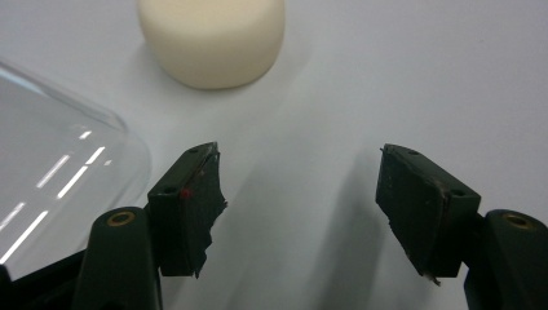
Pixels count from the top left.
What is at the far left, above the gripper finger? a clear, shiny curved object
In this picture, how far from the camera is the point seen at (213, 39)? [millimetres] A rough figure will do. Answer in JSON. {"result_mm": 108}
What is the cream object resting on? a plain white surface
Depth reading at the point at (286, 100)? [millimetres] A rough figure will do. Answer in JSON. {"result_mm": 138}
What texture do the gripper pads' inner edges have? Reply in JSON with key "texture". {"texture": "rough and ragged"}
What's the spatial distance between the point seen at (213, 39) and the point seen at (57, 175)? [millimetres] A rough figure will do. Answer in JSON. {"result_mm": 91}
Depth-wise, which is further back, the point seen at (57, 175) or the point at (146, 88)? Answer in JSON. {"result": "point at (146, 88)"}
